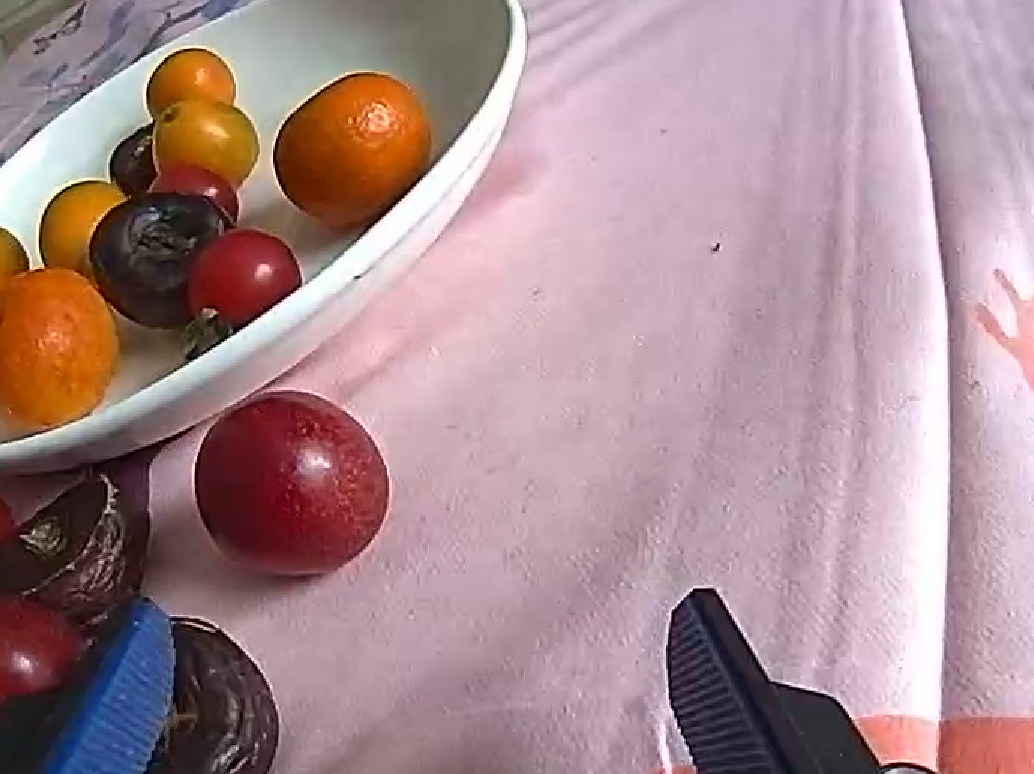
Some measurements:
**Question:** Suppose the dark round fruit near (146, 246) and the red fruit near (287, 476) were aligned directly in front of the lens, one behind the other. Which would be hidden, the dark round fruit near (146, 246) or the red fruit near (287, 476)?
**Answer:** The dark round fruit

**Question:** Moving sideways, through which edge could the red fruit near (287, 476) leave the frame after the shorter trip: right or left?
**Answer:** Left

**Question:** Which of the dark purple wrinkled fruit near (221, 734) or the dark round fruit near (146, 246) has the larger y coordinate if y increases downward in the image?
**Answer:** The dark purple wrinkled fruit

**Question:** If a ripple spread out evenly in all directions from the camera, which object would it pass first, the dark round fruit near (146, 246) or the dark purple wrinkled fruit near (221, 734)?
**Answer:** The dark purple wrinkled fruit

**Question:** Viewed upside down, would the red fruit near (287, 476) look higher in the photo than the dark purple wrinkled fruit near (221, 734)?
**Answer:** No

